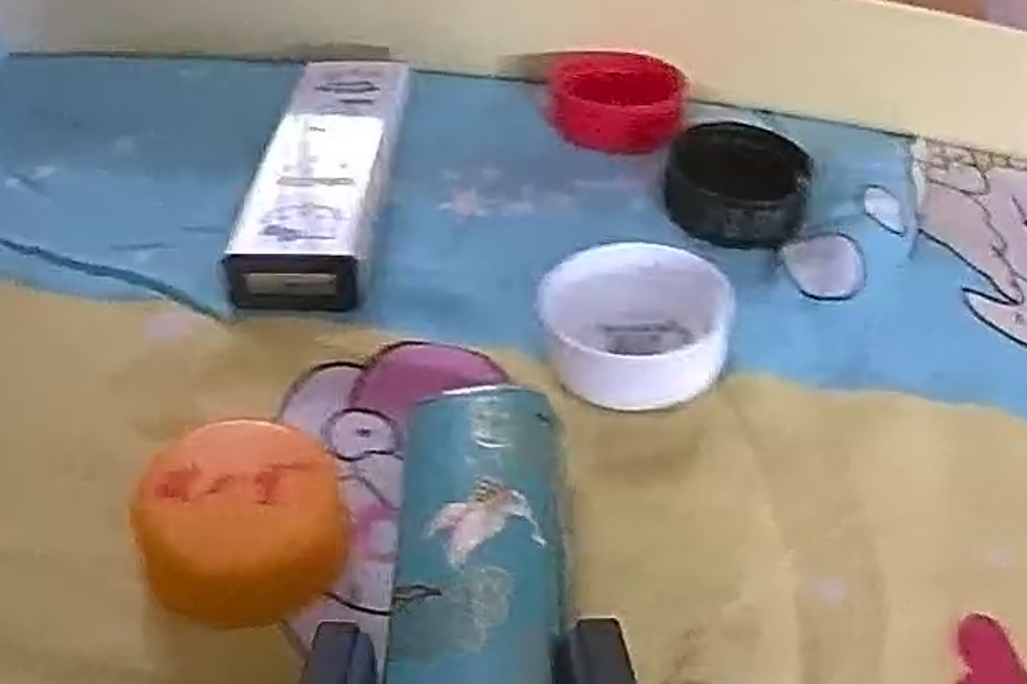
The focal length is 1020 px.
Question: Which side edge of the image is the orange bottle cap at pixel (233, 515) not close to, right or left?
Answer: right

Question: With pixel x increasing to the right, is the orange bottle cap at pixel (233, 515)'s x-coordinate minus the image centre's x positive or negative?
Answer: negative

